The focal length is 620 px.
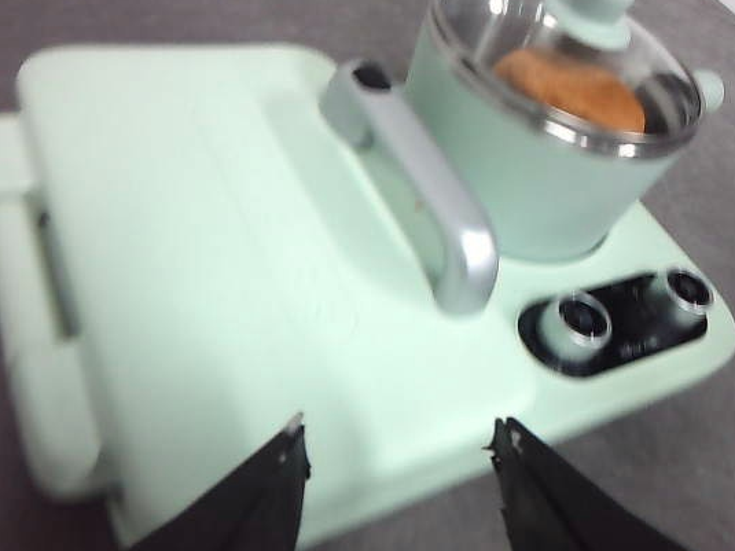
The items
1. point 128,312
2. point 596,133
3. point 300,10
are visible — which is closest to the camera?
point 128,312

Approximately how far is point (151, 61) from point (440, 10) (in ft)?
0.49

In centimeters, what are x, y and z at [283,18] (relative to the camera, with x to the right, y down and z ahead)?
(-7.1, -22.0, 54.7)

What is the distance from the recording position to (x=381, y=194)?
30.5 cm

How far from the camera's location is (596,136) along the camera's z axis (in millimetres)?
285

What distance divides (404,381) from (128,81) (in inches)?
7.85

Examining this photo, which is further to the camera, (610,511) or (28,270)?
(28,270)

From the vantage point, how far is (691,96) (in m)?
0.34

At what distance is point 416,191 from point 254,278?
76mm

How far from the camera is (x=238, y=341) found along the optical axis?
0.23 m

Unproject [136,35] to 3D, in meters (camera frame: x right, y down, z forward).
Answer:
(-0.170, -0.178, 0.480)

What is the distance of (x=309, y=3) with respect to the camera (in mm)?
574

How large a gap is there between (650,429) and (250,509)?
34.4 centimetres

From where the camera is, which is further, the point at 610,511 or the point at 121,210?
the point at 121,210

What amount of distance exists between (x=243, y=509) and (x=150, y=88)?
10.63 inches

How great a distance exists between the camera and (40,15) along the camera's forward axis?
46.6cm

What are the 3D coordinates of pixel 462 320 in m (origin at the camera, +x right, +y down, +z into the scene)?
(0.041, 0.019, 0.265)

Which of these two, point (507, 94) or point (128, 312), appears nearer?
point (128, 312)

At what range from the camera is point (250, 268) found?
0.26 metres

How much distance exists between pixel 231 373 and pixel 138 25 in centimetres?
36.6

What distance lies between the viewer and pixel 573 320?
304mm

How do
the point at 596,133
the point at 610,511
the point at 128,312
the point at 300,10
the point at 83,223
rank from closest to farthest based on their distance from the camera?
the point at 610,511 → the point at 128,312 → the point at 83,223 → the point at 596,133 → the point at 300,10

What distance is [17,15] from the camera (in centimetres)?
46.0
